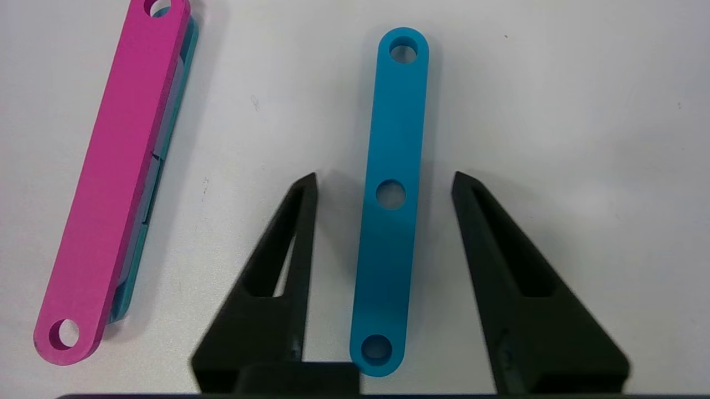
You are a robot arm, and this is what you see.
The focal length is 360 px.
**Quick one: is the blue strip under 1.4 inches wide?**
yes

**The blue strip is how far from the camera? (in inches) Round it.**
4 inches

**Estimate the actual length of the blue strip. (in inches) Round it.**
4 inches

